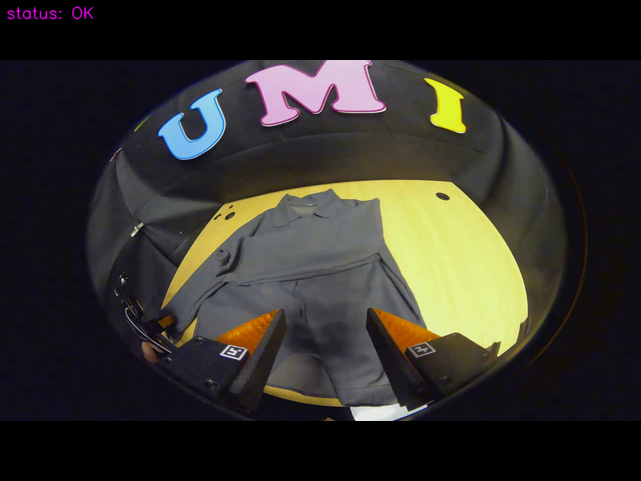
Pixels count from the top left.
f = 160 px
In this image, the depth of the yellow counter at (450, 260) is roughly 278 mm.
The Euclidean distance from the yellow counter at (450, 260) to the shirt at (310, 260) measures 323 mm.
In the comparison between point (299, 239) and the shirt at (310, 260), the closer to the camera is the shirt at (310, 260).
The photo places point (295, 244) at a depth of 394 mm.
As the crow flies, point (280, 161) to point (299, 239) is 344 mm.
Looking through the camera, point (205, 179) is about 510 mm away.
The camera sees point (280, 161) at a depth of 493 mm.
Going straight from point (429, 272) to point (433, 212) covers 250 mm.
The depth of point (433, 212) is 401 mm.
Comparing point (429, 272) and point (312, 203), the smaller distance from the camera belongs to point (429, 272).
